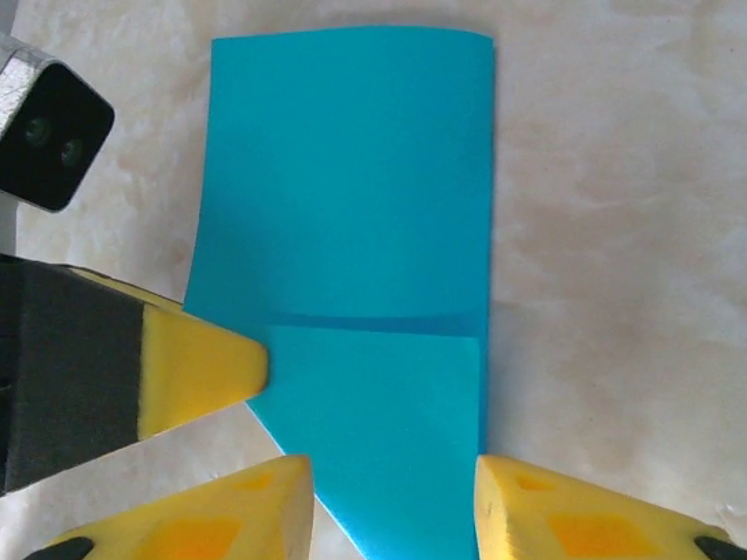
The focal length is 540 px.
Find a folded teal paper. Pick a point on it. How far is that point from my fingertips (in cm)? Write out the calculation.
Where the fingertips would meet: at (395, 482), depth ≈ 9.3 cm
Folded teal paper: at (352, 191), depth ≈ 19.0 cm
Forward = object depth − fingertip depth = 19.0 − 9.3 = 9.7 cm
Right of the fingertips ≈ -1.4 cm
Down from the fingertips ≈ -6.6 cm
Distance = √(forward² + right² + down²) = √(9.7² + (-1.4)² + (-6.6)²) = 11.8 cm
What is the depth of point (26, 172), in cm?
16.5
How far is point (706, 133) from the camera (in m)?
0.14
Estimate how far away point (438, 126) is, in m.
0.18
